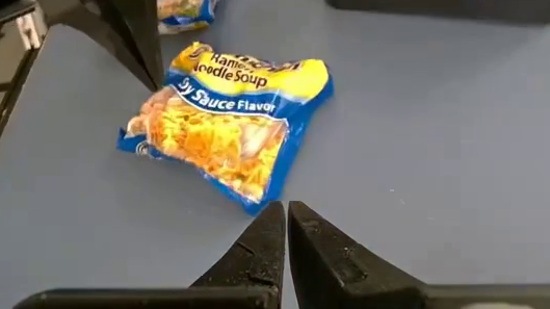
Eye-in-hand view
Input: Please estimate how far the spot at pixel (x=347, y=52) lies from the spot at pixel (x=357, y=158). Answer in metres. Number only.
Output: 0.092
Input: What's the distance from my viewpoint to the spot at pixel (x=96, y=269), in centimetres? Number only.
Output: 22.1
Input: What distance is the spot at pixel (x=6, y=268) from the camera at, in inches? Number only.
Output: 9.2
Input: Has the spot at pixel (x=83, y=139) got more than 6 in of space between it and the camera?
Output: yep
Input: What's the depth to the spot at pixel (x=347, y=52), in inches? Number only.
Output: 10.5
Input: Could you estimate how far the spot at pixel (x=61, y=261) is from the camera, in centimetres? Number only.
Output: 22.9
